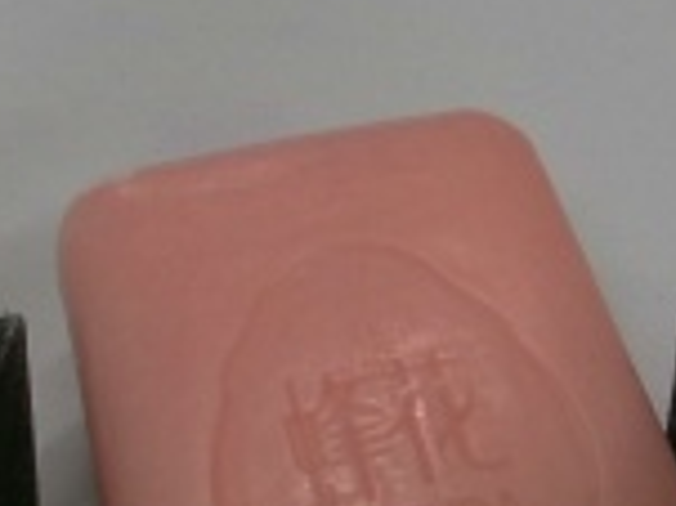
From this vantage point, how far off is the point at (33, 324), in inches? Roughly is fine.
approximately 5 inches
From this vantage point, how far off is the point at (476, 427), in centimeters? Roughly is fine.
approximately 9 centimeters
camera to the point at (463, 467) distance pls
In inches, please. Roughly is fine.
approximately 3 inches
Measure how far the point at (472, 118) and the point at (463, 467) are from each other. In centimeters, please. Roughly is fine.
approximately 4 centimeters
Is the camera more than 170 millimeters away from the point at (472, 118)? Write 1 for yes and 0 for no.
0
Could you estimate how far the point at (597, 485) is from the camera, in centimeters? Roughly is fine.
approximately 9 centimeters
